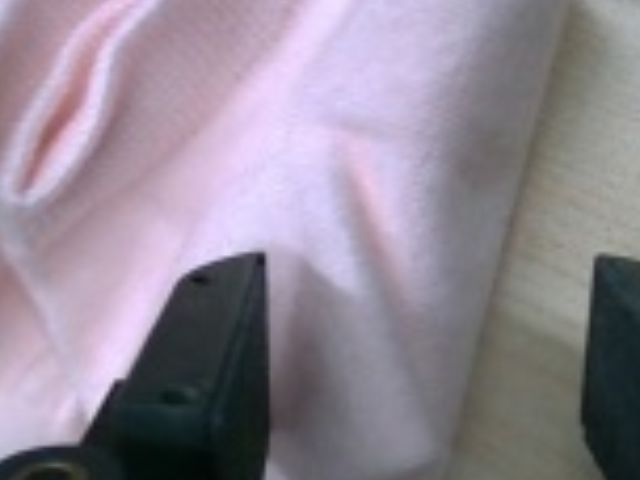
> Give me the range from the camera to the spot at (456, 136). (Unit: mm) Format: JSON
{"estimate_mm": 92}
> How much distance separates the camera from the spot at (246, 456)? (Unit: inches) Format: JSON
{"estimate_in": 3.0}
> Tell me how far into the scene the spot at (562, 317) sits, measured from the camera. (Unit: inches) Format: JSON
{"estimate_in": 4.9}
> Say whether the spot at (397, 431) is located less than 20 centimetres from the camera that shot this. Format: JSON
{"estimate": true}
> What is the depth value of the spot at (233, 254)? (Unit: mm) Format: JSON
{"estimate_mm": 95}
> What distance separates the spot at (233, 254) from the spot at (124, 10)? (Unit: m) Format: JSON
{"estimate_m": 0.028}
